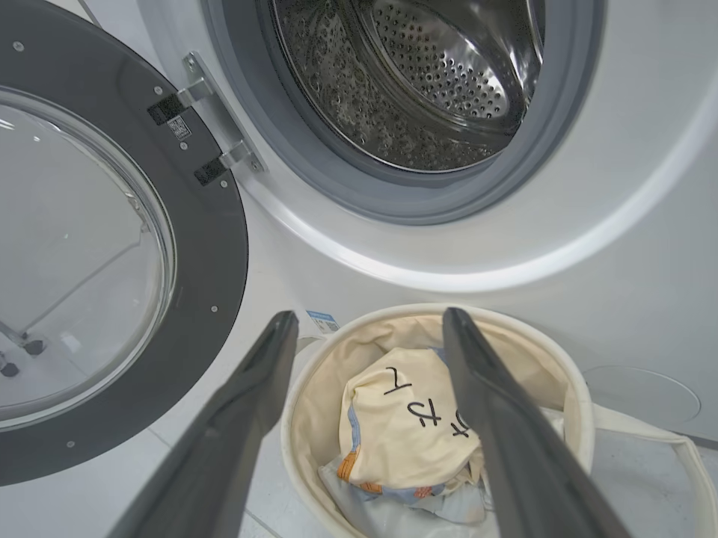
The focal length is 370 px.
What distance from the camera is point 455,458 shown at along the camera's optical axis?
32.8cm

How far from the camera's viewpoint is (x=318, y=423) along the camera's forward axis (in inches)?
17.04

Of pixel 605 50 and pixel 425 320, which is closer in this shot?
pixel 605 50

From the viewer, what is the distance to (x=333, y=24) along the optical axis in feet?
1.947

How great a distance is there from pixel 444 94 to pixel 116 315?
0.600 metres

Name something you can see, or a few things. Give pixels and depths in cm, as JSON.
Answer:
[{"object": "drum", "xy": [416, 82], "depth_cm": 66.2}]

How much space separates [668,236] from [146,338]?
19.08 inches

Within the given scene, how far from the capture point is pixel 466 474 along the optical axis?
1.124 ft

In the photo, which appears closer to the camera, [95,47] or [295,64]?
[95,47]

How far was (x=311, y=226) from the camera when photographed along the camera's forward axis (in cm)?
49.9

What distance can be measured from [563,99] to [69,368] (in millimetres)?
503

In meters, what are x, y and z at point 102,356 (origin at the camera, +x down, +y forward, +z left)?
(0.093, 0.390, 0.270)

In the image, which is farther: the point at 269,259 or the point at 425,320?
the point at 269,259

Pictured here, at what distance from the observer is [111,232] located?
0.368 metres

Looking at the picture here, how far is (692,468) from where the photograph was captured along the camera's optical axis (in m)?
0.259

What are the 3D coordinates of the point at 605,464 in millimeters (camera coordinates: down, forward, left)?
(227, 415, -285)

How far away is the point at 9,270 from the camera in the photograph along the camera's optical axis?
34.0cm

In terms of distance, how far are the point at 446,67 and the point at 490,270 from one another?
0.418m
